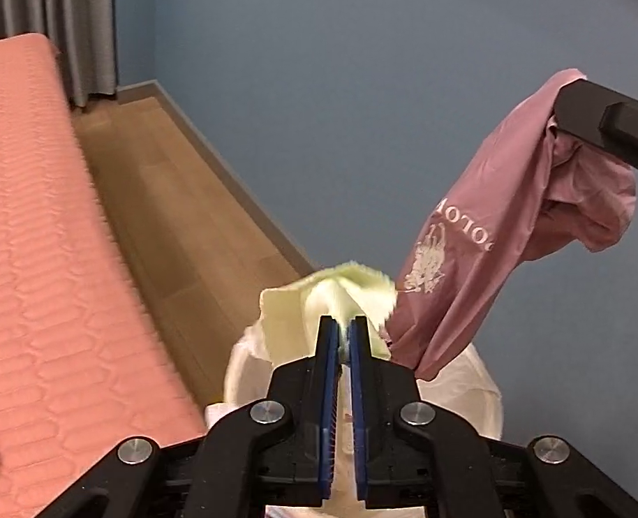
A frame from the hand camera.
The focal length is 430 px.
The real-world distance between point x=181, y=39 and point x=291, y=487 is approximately 1.50 metres.
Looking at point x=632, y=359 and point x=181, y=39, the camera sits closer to point x=632, y=359.
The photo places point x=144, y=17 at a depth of 1.39 metres.
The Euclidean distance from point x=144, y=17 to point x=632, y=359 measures 1.81 metres.
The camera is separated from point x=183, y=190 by 1.29 metres.
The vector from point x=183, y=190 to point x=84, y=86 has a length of 0.73 metres.
